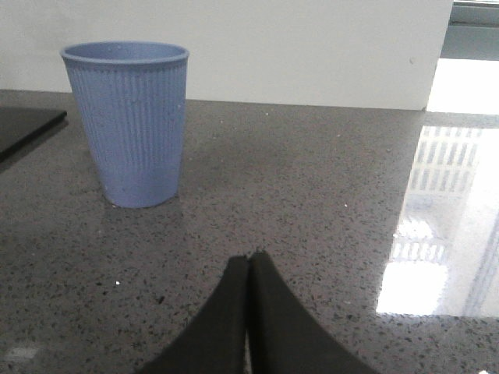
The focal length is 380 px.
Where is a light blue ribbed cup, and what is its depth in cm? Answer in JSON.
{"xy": [131, 121], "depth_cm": 24.3}
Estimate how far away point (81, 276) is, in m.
0.217
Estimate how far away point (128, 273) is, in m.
0.222
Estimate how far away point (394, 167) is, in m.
0.373
